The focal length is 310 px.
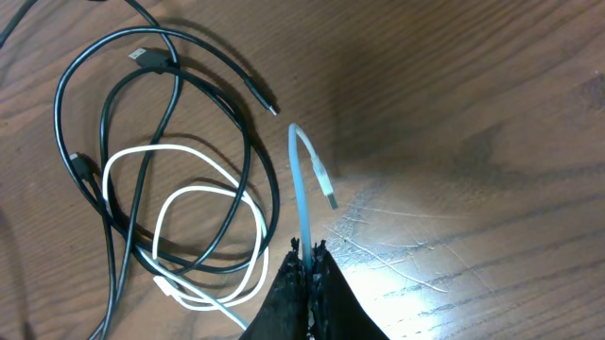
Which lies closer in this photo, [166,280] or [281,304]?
[281,304]

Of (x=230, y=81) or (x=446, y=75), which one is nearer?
(x=446, y=75)

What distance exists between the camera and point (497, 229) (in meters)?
0.182

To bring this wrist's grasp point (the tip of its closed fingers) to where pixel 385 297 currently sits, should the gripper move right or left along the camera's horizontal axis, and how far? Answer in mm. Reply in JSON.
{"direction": "right", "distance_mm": 55}

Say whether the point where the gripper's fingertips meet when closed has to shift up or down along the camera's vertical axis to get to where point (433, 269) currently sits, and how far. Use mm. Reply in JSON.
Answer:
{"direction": "down", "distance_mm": 28}

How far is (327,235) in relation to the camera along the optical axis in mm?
207

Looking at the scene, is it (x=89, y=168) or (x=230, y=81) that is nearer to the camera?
(x=230, y=81)

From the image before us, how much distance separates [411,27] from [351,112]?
66 millimetres

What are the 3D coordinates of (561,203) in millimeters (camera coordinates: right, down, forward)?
(151, 20, 174)

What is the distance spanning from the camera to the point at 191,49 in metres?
0.235

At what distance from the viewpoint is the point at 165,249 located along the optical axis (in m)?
0.237

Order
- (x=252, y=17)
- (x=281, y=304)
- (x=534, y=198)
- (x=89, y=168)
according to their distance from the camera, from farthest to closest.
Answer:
(x=89, y=168)
(x=252, y=17)
(x=534, y=198)
(x=281, y=304)

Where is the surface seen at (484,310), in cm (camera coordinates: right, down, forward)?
(11.1, 8.5, 18.3)

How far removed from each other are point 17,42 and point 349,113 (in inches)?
12.27

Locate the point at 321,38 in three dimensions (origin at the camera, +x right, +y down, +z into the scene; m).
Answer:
(0.015, -0.090, 0.210)

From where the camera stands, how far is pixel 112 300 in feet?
0.794

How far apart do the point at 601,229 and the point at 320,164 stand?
0.163 metres

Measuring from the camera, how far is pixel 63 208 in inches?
10.31

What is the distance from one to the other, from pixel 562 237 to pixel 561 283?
1.04 inches

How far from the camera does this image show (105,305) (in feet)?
0.817

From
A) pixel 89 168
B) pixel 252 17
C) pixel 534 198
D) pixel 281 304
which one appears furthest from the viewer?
pixel 89 168

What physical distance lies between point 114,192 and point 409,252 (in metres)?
0.230

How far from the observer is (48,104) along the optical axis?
26.9 centimetres

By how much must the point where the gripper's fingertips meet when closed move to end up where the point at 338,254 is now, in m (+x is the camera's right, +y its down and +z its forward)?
(0.026, 0.023, 0.110)

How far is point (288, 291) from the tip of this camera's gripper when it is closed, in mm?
22

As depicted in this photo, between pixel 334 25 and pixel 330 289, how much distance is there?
7.41 inches

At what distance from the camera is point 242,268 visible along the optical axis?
0.715 ft
